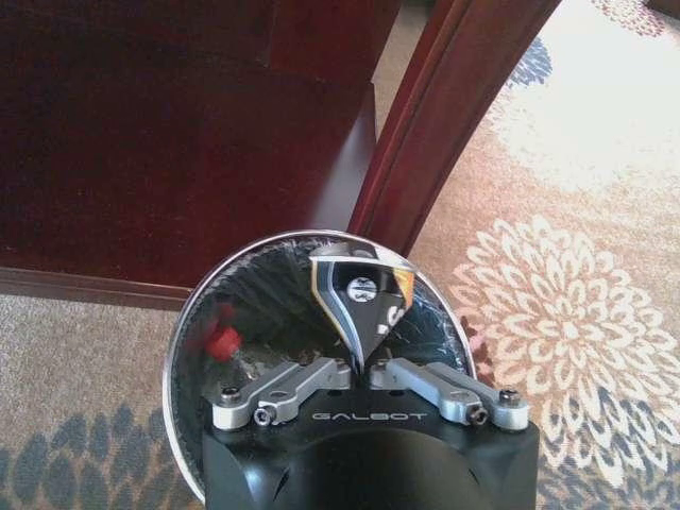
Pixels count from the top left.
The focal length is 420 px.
> What is the direct line distance between the surface at x=389, y=171 and the surface at x=99, y=439? I need it in mm.
~425 mm
> Give me the depth of the surface at x=99, y=439. I need it in mm.
455 mm or so.
> From the camera's point of view, is the surface at x=389, y=171 more than 300 mm away? Answer yes or no.
Yes.
